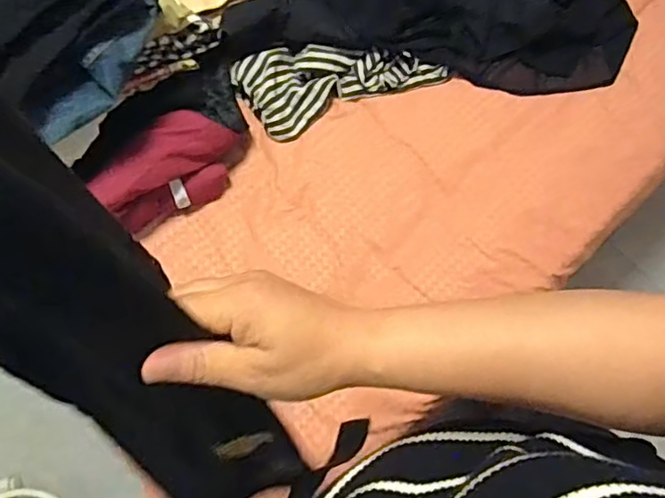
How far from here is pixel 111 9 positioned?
0.706 metres

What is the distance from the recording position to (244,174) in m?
0.933

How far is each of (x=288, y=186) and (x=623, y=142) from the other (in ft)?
1.730

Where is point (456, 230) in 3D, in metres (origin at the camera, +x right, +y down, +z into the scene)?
(0.186, -0.029, 0.879)

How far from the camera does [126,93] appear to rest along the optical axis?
82.9 centimetres

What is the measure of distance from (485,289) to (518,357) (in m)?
0.510

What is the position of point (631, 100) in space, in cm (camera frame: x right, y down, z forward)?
(47.8, -23.6, 88.4)

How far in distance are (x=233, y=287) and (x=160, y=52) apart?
607 mm

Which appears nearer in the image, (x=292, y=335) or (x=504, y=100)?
(x=292, y=335)

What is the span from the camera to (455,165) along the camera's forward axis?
902 millimetres

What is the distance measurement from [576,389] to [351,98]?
0.693 meters

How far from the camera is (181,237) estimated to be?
2.999ft

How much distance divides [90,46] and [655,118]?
80.1 cm

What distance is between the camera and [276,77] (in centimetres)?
92.9

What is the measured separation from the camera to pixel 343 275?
867 millimetres

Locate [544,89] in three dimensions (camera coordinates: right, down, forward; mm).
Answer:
(342, -257, 908)

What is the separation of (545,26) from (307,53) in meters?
0.379

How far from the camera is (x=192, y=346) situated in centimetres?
33.3

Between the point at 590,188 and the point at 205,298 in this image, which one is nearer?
the point at 205,298

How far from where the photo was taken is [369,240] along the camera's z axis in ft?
2.873

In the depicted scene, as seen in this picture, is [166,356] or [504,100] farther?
[504,100]
